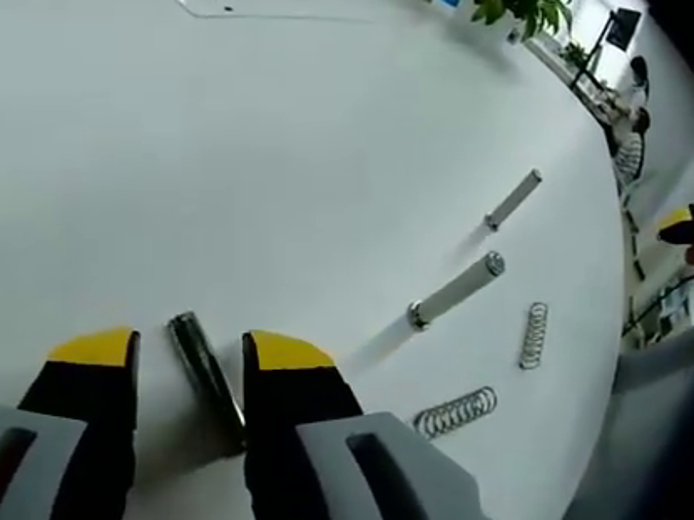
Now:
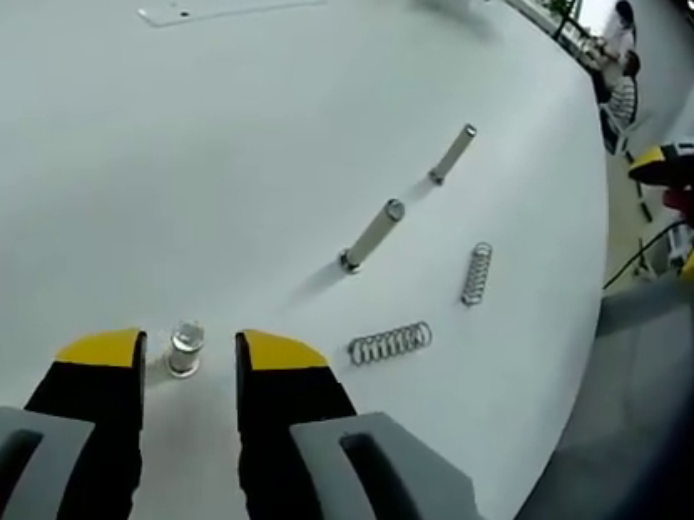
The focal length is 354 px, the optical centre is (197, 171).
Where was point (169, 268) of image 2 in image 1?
[213, 318]
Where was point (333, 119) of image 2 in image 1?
[393, 147]
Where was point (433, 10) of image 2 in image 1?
[467, 47]
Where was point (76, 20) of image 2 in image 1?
[104, 0]
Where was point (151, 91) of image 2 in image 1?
[191, 86]
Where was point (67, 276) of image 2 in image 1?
[71, 317]
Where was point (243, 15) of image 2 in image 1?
[289, 22]
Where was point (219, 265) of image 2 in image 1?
[276, 317]
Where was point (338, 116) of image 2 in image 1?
[398, 144]
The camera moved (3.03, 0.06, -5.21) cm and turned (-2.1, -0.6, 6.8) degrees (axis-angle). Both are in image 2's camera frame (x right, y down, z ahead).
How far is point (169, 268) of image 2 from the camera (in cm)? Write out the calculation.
Same point in image 1: (213, 318)
Lens distortion: too large to triangulate
Depth by eye ~ 19.2 cm
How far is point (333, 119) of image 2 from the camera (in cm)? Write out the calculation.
Same point in image 1: (393, 147)
Lens distortion: too large to triangulate
Depth by eye ~ 28.9 cm
